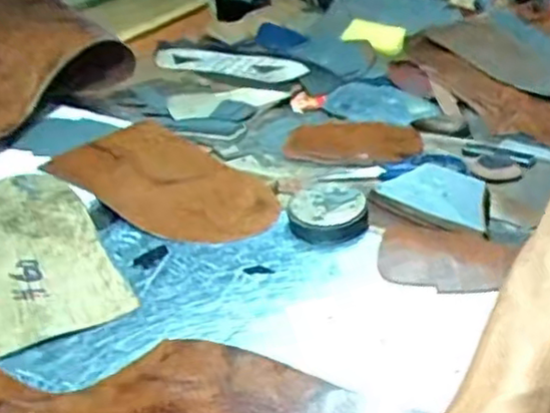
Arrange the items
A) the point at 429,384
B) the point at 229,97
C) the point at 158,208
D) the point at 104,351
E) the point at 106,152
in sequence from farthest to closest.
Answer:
the point at 229,97
the point at 106,152
the point at 158,208
the point at 104,351
the point at 429,384

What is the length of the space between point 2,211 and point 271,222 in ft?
0.91

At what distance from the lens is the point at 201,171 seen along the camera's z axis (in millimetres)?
781

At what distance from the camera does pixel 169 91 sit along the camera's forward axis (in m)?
1.04

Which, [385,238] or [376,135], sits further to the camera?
[376,135]

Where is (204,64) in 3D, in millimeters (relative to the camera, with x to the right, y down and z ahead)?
(-116, -234, 1122)

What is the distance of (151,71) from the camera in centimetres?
111.2

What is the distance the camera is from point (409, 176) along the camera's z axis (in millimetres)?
738

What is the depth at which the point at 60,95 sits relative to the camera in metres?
0.94

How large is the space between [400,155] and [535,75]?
374 mm

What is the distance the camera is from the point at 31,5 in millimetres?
945

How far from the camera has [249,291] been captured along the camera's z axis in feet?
1.95

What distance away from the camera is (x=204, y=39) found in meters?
1.23

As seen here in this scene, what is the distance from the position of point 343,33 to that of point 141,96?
0.39 metres

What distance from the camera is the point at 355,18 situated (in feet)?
4.00

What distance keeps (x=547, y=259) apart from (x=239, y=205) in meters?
0.41

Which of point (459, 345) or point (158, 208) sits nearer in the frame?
point (459, 345)

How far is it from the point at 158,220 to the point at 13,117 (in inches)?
9.22

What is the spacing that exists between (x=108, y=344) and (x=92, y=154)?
30.5 centimetres

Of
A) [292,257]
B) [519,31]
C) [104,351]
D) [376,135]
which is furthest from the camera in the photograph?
[519,31]

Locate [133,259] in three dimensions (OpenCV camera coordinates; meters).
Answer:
(-0.135, 0.050, 0.649)

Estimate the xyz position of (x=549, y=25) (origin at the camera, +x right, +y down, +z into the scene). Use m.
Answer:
(0.429, -0.283, 1.072)

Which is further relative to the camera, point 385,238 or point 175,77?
point 175,77
